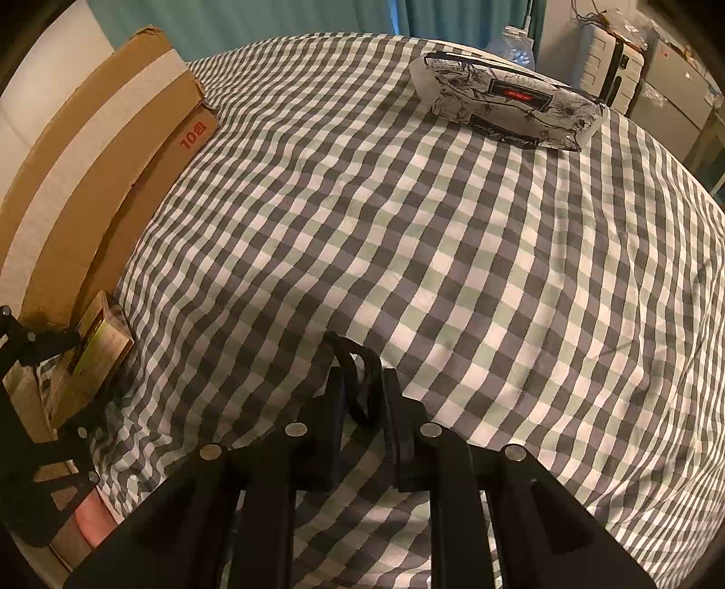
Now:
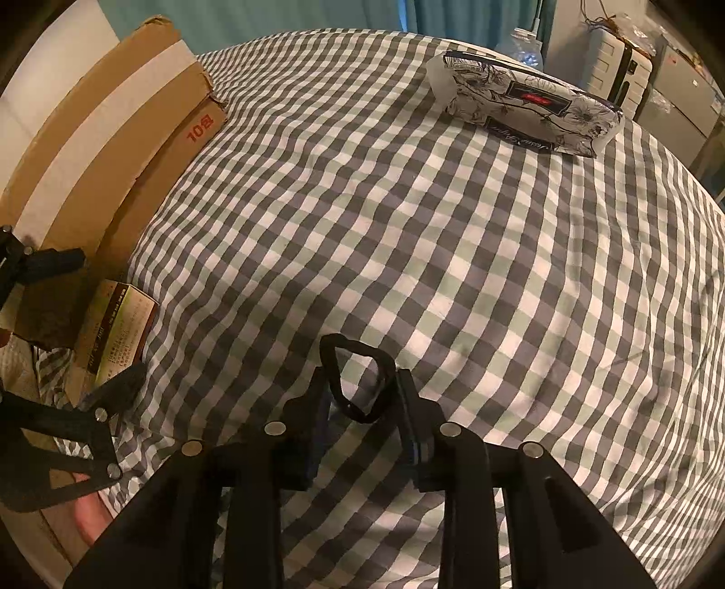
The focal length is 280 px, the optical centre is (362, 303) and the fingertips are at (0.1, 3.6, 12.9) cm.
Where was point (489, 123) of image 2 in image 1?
[473, 121]
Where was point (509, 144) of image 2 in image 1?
[493, 141]
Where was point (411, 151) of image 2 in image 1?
[396, 152]
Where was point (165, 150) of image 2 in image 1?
[159, 156]
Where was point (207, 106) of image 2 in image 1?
[199, 113]
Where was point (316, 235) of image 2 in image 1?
[304, 236]
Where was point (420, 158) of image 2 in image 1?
[404, 158]
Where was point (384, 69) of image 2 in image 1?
[371, 72]
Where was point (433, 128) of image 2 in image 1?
[418, 129]
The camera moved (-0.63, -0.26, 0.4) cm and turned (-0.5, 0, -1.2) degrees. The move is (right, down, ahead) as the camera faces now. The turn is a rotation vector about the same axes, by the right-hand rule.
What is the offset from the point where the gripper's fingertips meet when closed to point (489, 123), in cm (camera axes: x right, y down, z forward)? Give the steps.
Same point in image 1: (473, 121)
Lens distortion: too large to triangulate
Depth by eye ≈ 13.6 cm
Right of the camera ≈ 8.0 cm
Down from the camera ≈ -11.3 cm
Offset = (right, down, depth) - fingertips = (8.0, -11.3, 13.6) - (0.1, 3.6, 12.9) = (7.9, -14.9, 0.7) cm
If I closed now, would that point be between the fingertips? no
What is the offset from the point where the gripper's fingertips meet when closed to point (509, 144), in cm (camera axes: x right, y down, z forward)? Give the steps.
Same point in image 1: (493, 141)
Lens distortion: too large to triangulate
Depth by eye ≈ 14.0 cm
Right of the camera ≈ 9.5 cm
Down from the camera ≈ -10.2 cm
Offset = (right, down, depth) - fingertips = (9.5, -10.2, 14.0) - (0.1, 3.6, 12.9) = (9.4, -13.8, 1.1) cm
If I closed now, would that point be between the fingertips? no
